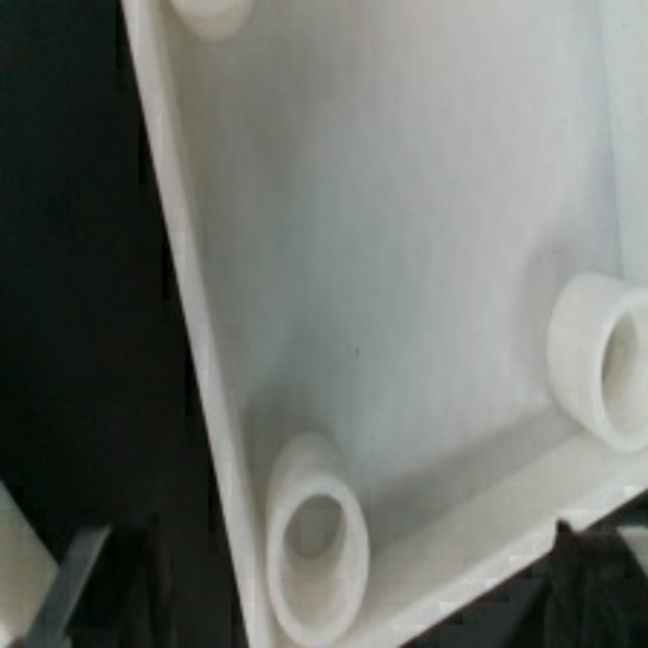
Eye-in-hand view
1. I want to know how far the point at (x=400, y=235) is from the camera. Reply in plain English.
169mm.
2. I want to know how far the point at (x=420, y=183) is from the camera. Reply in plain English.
168mm.
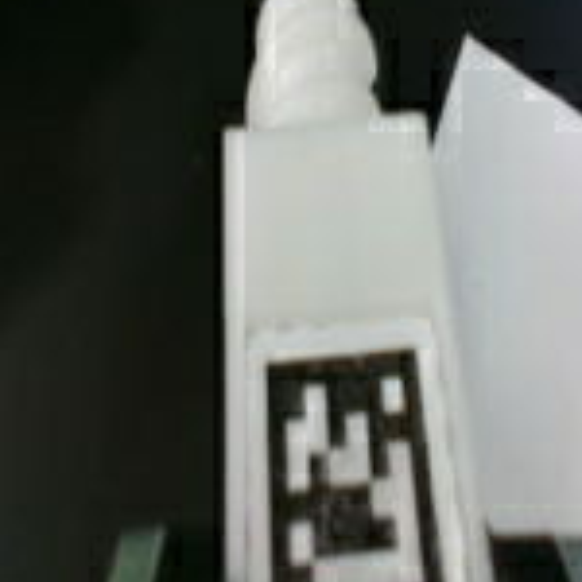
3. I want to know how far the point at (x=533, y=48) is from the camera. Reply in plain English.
141mm.
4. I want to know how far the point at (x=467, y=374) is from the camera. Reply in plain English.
113mm.
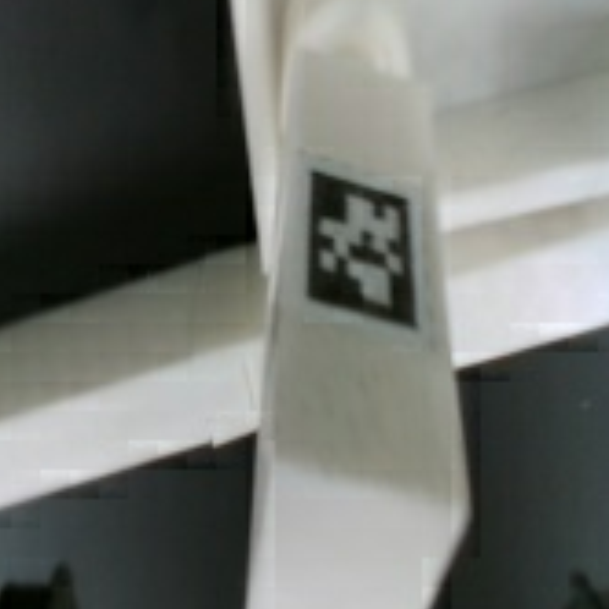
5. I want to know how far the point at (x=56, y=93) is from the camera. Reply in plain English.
177mm.
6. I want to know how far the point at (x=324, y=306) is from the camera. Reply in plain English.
100mm.
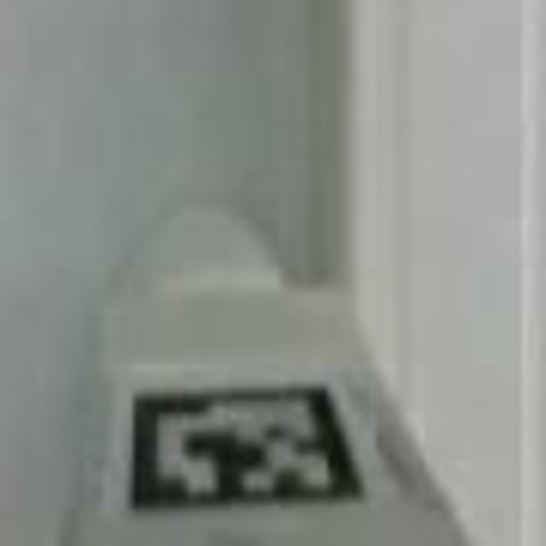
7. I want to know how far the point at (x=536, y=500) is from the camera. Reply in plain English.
140mm.
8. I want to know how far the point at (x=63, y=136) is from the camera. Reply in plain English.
152mm.
